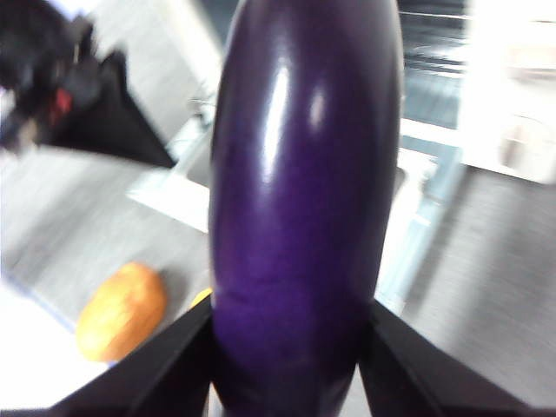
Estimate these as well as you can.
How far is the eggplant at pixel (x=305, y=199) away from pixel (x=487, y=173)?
~34.9 cm
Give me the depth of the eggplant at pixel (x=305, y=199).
~7.1 cm
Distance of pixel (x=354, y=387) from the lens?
~30.6 cm
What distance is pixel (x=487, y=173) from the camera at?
~36.6 cm
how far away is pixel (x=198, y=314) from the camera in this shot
~10.1 cm
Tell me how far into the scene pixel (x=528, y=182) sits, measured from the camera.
~35.0 cm
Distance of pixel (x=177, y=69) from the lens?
~58.7 cm
